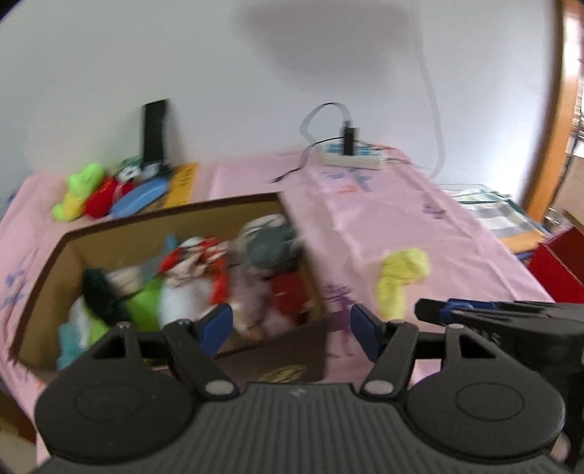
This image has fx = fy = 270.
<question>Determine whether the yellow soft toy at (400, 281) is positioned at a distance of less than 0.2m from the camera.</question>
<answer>no</answer>
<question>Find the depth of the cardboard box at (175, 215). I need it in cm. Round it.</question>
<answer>32cm</answer>
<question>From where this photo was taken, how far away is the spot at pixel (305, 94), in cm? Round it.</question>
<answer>64cm</answer>
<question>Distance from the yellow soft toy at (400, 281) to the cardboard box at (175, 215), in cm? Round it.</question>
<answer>30cm</answer>
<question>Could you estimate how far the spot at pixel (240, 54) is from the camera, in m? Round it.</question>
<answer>0.54m</answer>
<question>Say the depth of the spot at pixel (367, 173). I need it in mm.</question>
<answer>640mm</answer>
